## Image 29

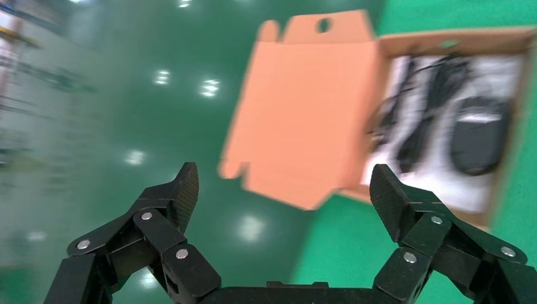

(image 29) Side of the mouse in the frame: right.
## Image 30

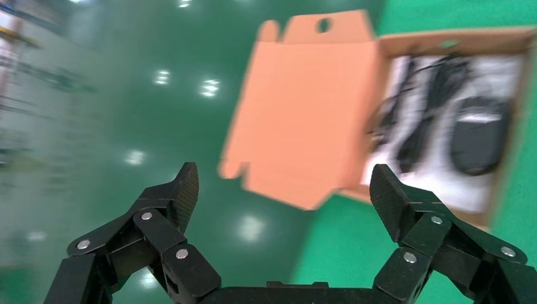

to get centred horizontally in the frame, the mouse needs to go left.
